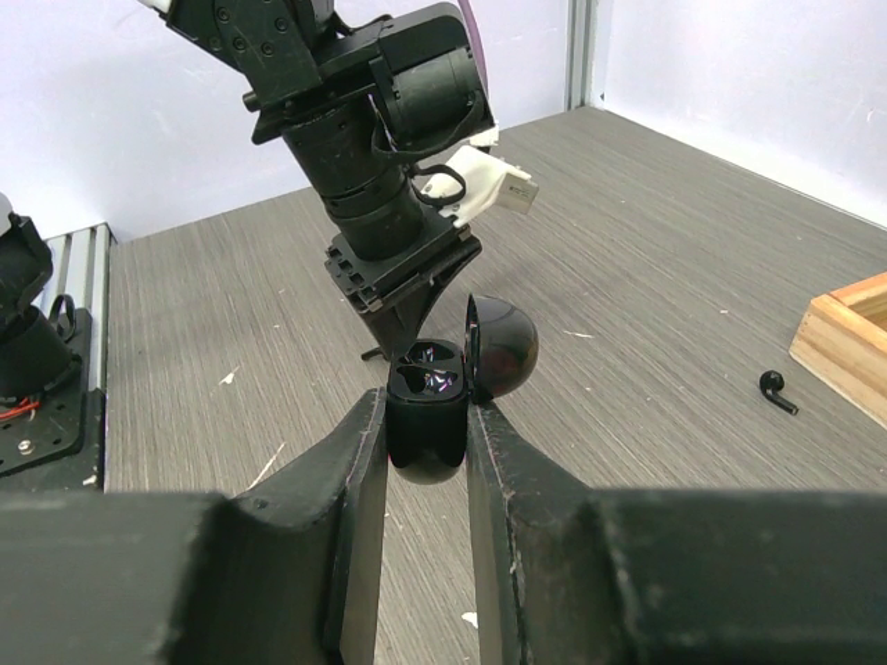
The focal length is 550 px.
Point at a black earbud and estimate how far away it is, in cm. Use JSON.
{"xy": [771, 381], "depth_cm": 37.3}
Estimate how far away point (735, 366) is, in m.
0.400
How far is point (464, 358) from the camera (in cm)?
14.1
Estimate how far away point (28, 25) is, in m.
0.563
